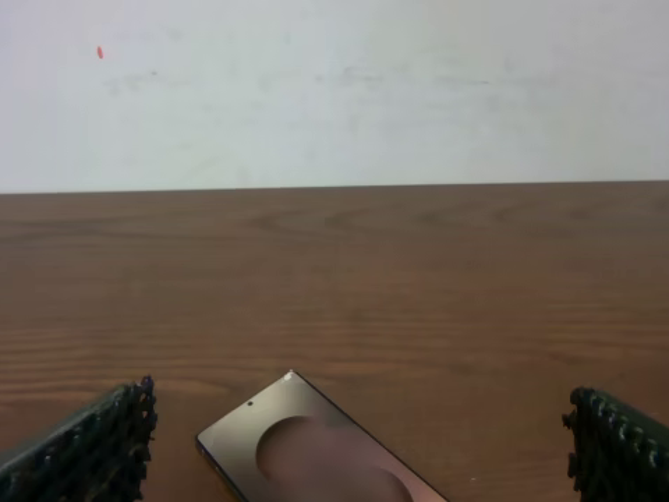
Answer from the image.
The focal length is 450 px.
Operator: The phone near (287, 448), left of the hand or right of it?
(1) right
(2) left
Robot: 2
Operator: From the gripper's perspective, how far above or below its aim is the phone near (287, 448)?
(1) 15 centimeters up
(2) 15 centimeters down
Robot: 2
Operator: How far in front of the end effector tip, along its axis, is the phone near (287, 448)?
(1) 12 centimeters
(2) 7 centimeters
Robot: 1
